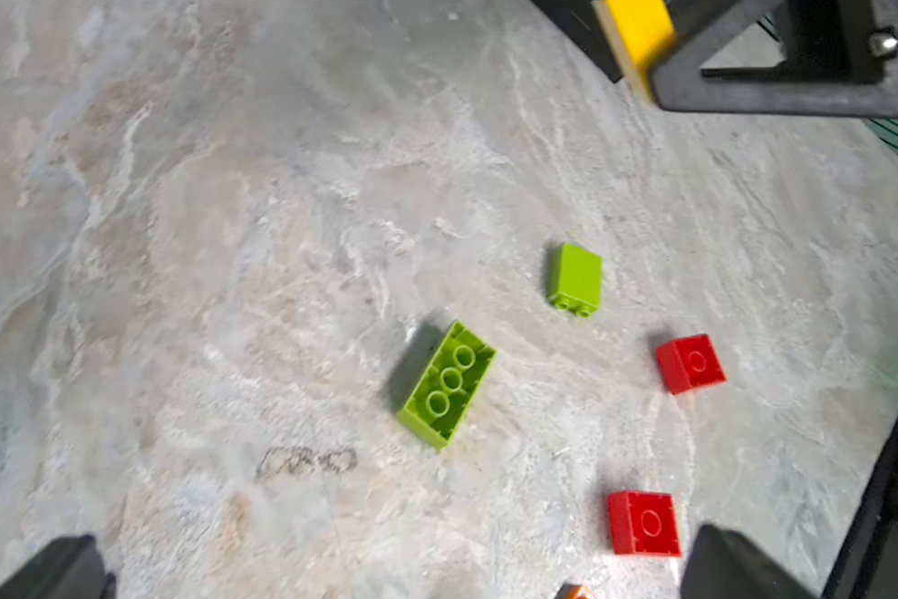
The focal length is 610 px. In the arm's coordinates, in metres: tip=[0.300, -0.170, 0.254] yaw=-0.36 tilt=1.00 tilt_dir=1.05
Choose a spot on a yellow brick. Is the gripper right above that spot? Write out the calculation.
Yellow brick: pixel (632, 36)
Going straight down, the gripper lands at: (268, 575)
Error right in the picture: about 0.099 m
Error up in the picture: about 0.160 m
Picture right, in the arm's axes = (cos(yaw), sin(yaw)) = (cos(-0.36), sin(-0.36)) = (0.936, -0.352)
Picture up, in the arm's axes = (-sin(yaw), cos(yaw)) = (0.352, 0.936)
Move = error right * picture right + error up * picture up = 0.099 * (0.936, -0.352) + 0.160 * (0.352, 0.936) = (0.149, 0.115) m
Target = tip + move = (0.300, -0.170) + (0.149, 0.115) = (0.449, -0.055) m
Distance to move = sqrt(0.149^2 + 0.115^2) = 0.188 m
Lined up (within 0.02 m)? 0.188 >= 0.02, so no
